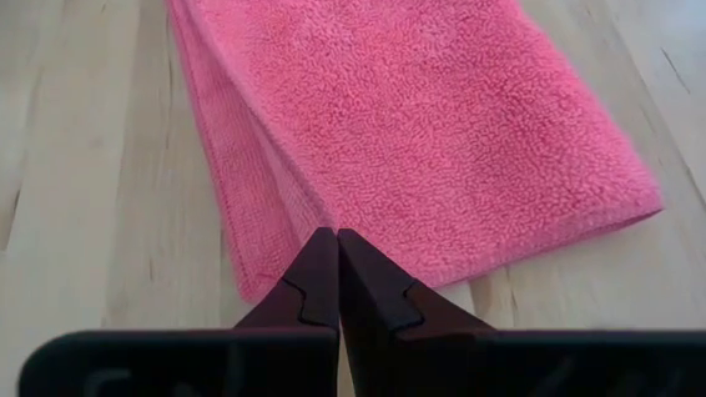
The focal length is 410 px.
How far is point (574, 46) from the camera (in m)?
0.180
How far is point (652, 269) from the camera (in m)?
0.141
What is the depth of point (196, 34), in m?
0.203
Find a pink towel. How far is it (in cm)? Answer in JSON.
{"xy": [404, 122], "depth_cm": 17.0}
